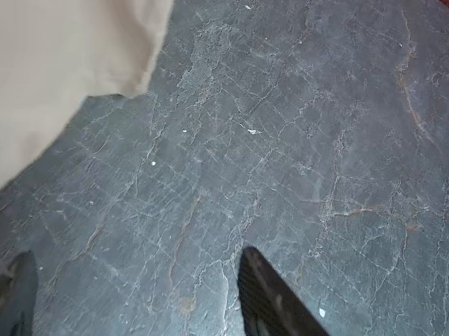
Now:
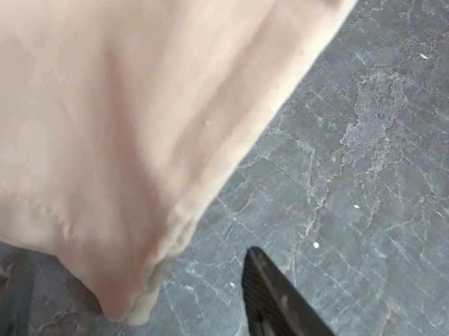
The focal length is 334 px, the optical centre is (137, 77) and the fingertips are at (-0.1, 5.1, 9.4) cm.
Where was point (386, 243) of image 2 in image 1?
[202, 152]
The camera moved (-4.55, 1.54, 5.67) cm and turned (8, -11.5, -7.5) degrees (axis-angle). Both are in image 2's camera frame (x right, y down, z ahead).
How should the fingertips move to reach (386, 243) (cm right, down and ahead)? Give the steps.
Same point in image 1: (202, 152)
Lens distortion: small
Corrected for the turn = (202, 152) rotated by (-8, 11.5, 7.5) degrees = (265, 223)
Shift in x = 265 - 386 = -121 px
Pixels from centre = 265 - 137 = 128 px
Depth = (focal length * move right - pixels from centre * move ahead) / shift = (334 * (-4.55) - 128 * 5.67) / (-121) = (-1519.7 - 725.76) / (-121) = -2245.46 / (-121) = 18.6 cm
Right of the camera ~ 13.9 cm
Down from the camera ~ 8.7 cm
Offset = (right, down, depth) - fingertips = (13.9, 8.7, 18.6) - (-0.1, 5.1, 9.4) = (14.0, 3.6, 9.2) cm
Would the fingertips close on that exact spot? no
